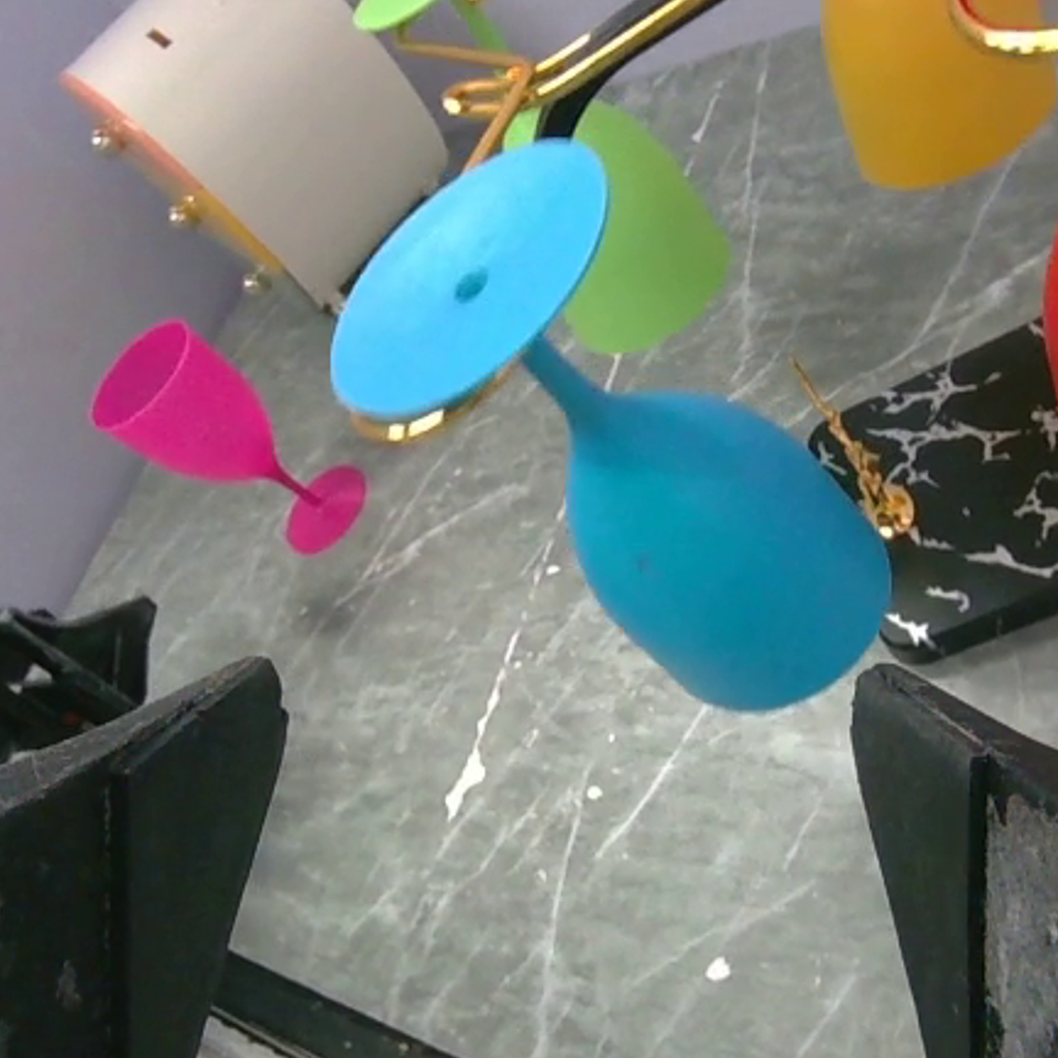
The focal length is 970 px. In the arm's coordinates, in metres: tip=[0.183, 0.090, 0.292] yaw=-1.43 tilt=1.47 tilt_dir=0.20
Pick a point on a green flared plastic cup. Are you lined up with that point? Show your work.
Green flared plastic cup: pixel (660, 273)
Spot straight below the gripper: (978, 964)
Error right in the image: about -0.050 m
Error up in the image: about 0.261 m
Image right, in the arm's axes = (cos(yaw), sin(yaw)) = (cos(-1.43), sin(-1.43)) = (0.140, -0.990)
Image up, in the arm's axes = (-sin(yaw), cos(yaw)) = (0.990, 0.140)
Move = error right * image right + error up * image up = -0.050 * (0.140, -0.990) + 0.261 * (0.990, 0.140) = (0.251, 0.086) m
Goal = tip + move = (0.183, 0.090) + (0.251, 0.086) = (0.434, 0.176) m
Distance to move = sqrt(0.251^2 + 0.086^2) = 0.265 m
Lined up (within 0.02 m)? 0.265 >= 0.02, so no
